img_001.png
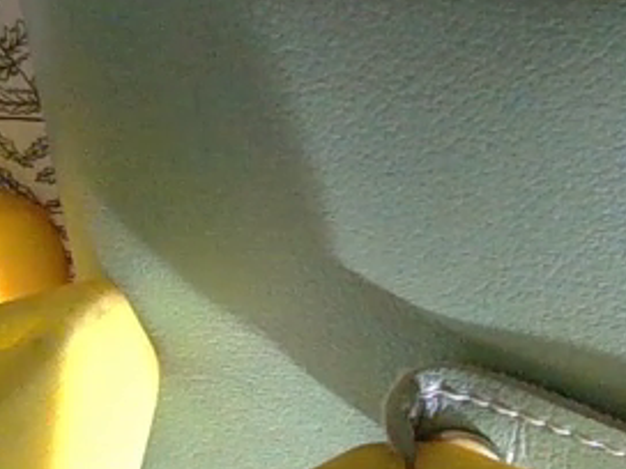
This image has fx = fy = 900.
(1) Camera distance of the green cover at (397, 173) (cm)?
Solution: 9
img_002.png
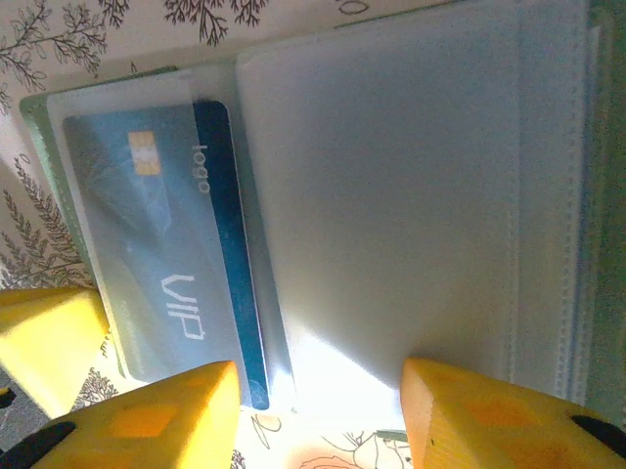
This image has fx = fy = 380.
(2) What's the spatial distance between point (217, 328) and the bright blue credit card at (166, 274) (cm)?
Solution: 2
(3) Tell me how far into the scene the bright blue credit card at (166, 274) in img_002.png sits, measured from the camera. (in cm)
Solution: 11
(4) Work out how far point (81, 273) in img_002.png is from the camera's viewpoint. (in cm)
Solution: 15
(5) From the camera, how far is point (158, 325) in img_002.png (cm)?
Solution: 12
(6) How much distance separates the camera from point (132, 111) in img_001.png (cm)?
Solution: 9
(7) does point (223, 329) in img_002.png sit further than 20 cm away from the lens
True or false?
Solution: false
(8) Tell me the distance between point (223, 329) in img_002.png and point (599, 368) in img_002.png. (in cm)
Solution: 9
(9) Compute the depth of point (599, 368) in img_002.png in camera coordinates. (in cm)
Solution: 8
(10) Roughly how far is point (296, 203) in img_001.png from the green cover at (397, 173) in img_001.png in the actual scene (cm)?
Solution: 1
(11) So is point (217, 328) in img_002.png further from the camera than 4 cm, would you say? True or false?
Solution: true
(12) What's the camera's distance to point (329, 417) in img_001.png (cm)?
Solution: 10
